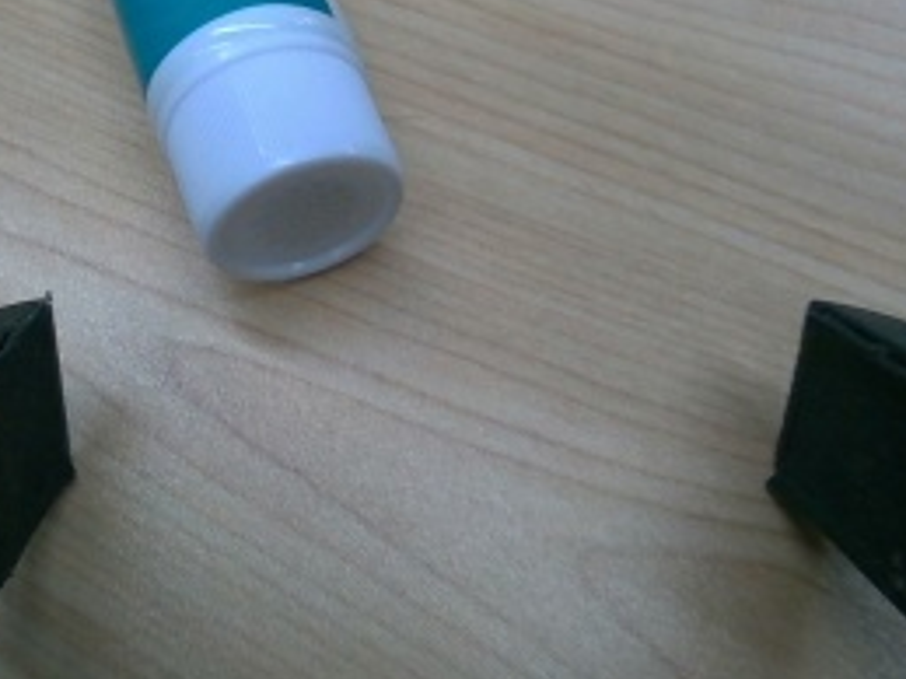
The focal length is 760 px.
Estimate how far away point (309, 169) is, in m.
0.091
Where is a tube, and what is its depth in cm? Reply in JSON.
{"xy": [285, 159], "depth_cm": 8.9}
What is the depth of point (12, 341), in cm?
7.4
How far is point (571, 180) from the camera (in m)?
0.120
